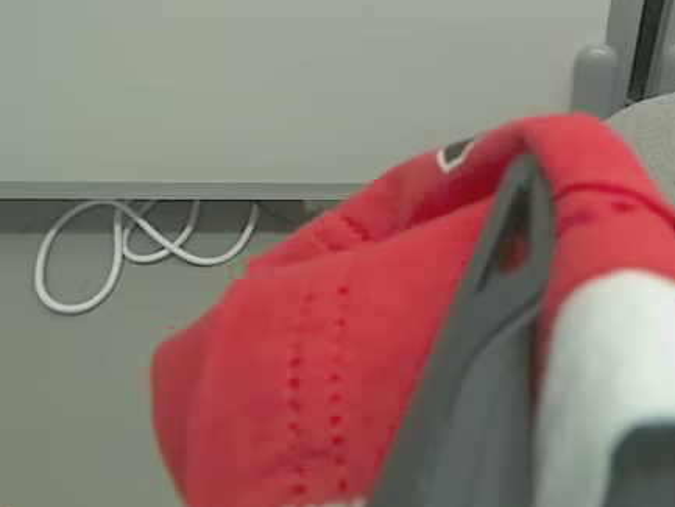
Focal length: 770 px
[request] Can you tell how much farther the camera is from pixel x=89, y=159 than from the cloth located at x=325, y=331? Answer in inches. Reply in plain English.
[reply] By about 27.2 inches.
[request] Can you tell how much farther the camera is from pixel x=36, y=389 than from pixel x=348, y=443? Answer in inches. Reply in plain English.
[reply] By about 25.5 inches.
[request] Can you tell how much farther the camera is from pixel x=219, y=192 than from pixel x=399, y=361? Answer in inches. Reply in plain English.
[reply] By about 27.9 inches.
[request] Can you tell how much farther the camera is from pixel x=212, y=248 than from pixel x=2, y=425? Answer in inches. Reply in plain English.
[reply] By about 5.1 inches.
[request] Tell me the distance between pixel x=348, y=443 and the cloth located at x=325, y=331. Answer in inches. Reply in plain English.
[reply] Straight line: 0.6 inches.
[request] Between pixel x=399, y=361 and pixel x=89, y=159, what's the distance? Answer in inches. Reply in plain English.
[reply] That's roughly 29.1 inches.
